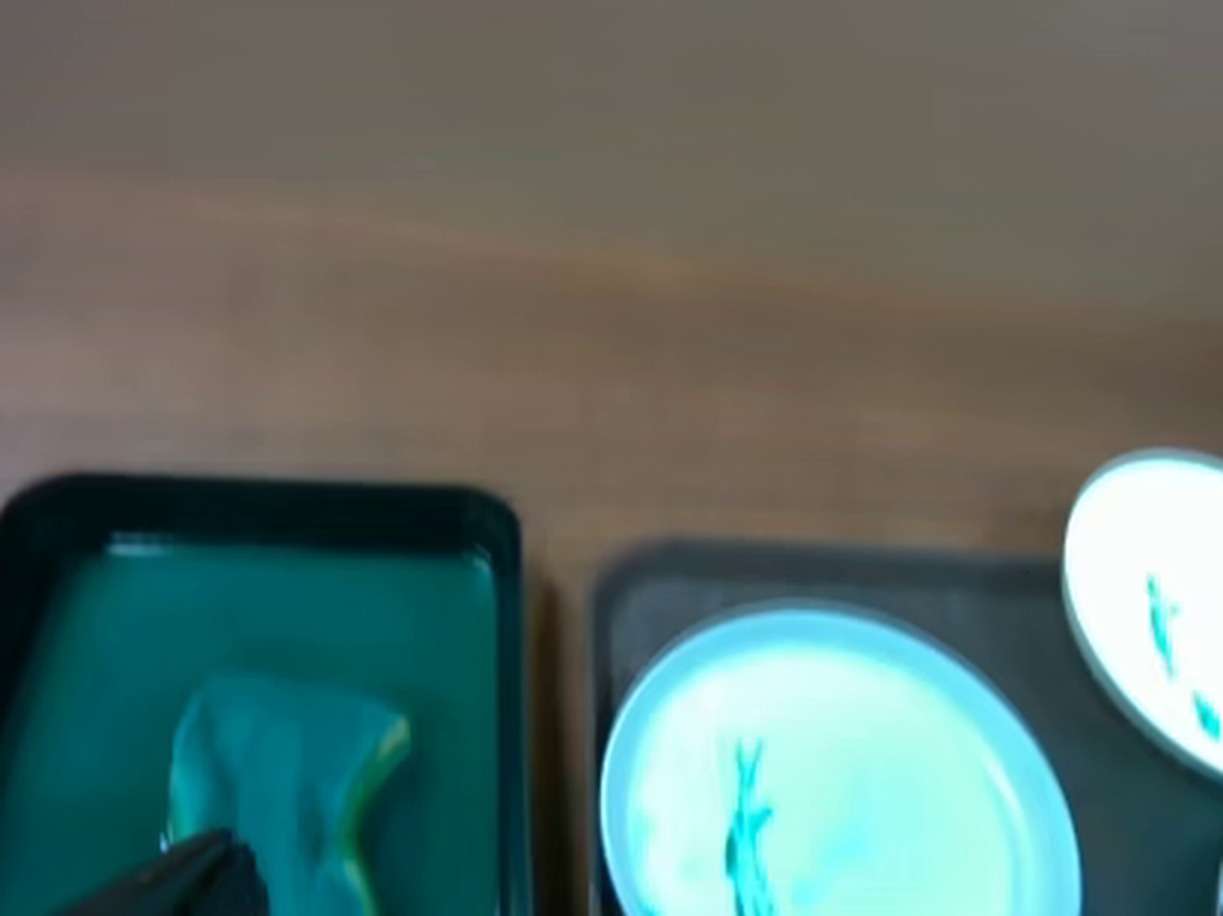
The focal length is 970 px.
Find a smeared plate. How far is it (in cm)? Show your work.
Position in the image: (840, 828)
Edge pixels: (602, 835), (1072, 835)
Span in the image = 1072 − 602 = 470 px
Physical span ≈ 18.5 cm
Depth = focal length × physical span / span in the image = 970 × 18.5 / 470 = 38.2 cm
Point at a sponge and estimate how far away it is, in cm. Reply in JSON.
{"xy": [290, 744], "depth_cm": 32.0}
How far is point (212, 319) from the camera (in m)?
0.495
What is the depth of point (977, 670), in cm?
45.2
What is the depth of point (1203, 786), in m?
0.437
